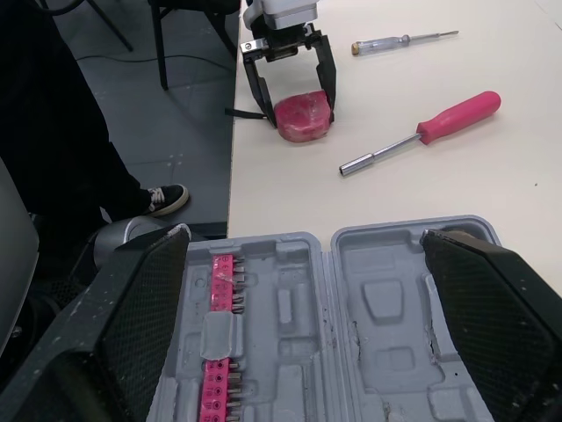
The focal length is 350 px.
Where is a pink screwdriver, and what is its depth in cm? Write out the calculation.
Location: (457, 118)
Edges: (340, 173), (500, 97)
Size in the image = √((500 − 340)² + (173 − 97)²) = 177 px
True size ≈ 16.6 cm
Depth = focal length × true size / size in the image = 350 × 16.6 / 177 = 32.8 cm
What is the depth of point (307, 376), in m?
0.215
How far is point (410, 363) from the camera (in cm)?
21.9
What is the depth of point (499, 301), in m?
0.067
